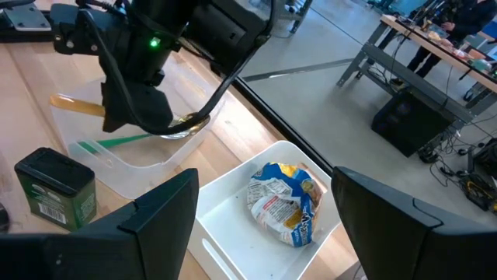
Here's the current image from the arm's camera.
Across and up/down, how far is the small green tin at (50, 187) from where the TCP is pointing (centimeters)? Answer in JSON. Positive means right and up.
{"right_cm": -18.4, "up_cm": -6.1}

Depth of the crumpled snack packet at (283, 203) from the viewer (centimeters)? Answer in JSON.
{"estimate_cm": 31.1}

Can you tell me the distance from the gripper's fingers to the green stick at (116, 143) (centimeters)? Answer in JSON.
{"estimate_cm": 32.4}

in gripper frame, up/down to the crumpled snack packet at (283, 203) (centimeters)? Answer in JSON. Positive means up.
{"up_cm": -12.8}

